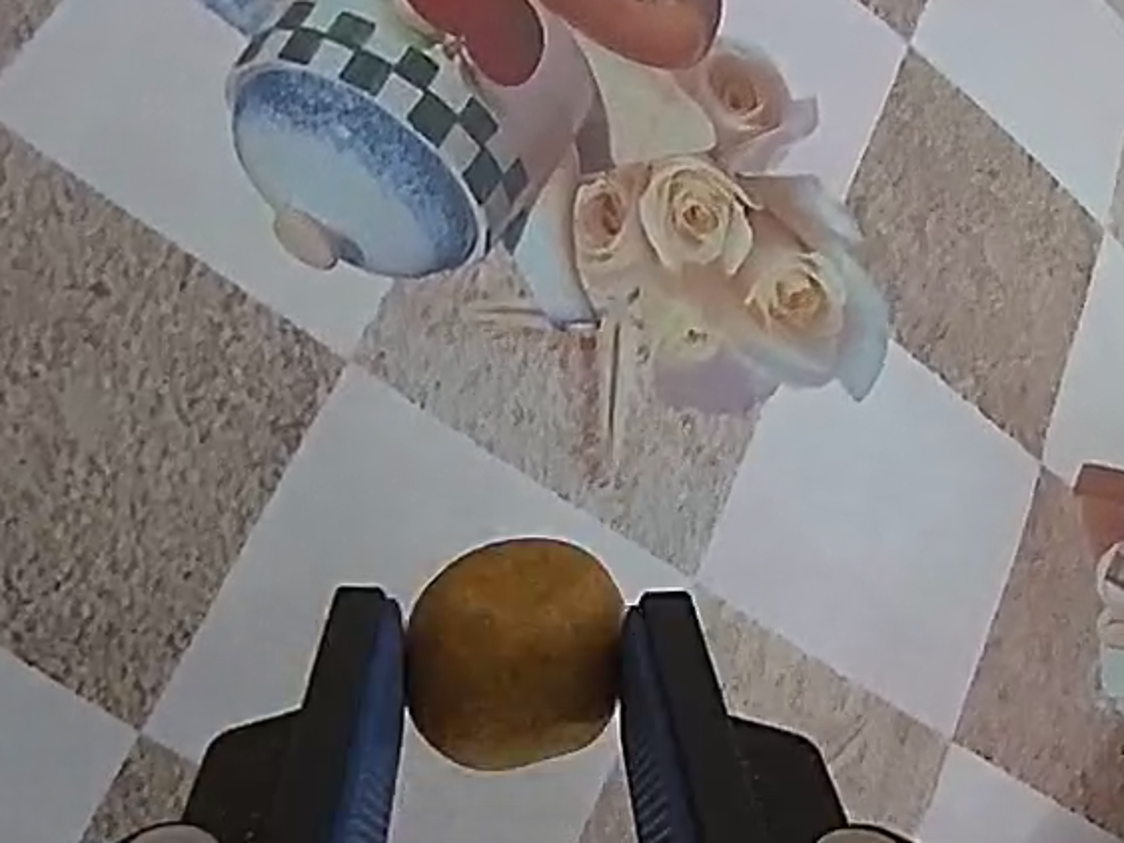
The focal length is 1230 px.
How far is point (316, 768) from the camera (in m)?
0.084
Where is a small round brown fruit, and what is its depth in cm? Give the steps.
Pixel: (512, 648)
Endpoints: (515, 538), (515, 768)
Size in pixels = 768 - 538 = 230 px
True size ≈ 2.4 cm
Depth = focal length · true size / size in pixels = 1230 · 2.4 / 230 = 12.8 cm
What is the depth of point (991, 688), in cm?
21.6
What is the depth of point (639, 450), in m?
0.196
